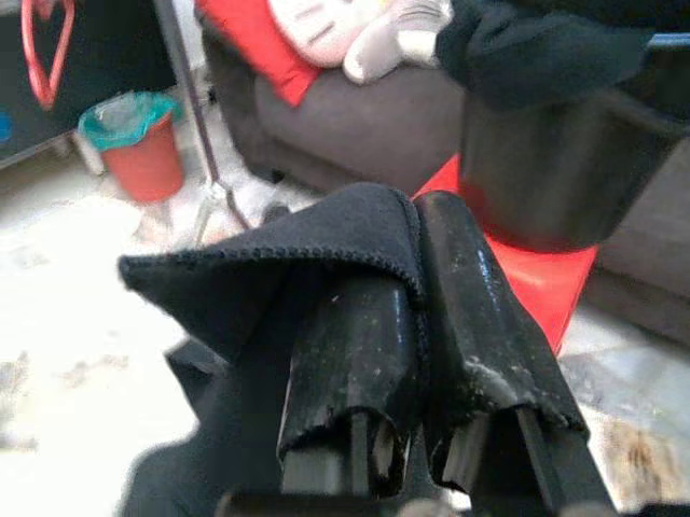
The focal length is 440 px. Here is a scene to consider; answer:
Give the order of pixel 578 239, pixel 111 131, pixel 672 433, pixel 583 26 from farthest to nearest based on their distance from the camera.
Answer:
pixel 111 131 → pixel 672 433 → pixel 578 239 → pixel 583 26

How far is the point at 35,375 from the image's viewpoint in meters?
0.962

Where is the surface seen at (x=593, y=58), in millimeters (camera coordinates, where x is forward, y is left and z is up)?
(384, -220, 172)

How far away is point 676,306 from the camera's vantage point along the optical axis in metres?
0.819

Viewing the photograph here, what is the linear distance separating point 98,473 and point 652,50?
1.038 metres

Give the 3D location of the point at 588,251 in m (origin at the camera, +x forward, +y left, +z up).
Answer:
(0.578, -0.323, 0.002)

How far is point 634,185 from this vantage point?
19.56 inches

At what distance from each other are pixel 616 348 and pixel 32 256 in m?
1.524

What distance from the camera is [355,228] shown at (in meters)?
0.068

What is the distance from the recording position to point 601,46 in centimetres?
38.0

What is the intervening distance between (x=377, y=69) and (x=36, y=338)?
1015mm

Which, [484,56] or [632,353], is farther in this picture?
[632,353]

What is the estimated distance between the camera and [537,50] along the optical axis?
1.311 feet

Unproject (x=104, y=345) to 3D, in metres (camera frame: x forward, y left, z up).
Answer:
(1.012, 0.564, -0.216)

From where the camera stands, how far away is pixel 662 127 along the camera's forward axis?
0.429m

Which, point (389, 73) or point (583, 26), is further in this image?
point (389, 73)

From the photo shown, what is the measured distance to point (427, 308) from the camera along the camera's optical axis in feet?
0.207

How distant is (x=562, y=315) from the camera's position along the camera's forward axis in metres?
0.567

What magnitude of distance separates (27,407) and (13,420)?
31 millimetres

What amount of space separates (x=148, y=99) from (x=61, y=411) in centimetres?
91.0

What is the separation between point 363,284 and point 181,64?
0.759 m

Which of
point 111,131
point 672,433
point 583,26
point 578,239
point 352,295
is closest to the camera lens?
point 352,295
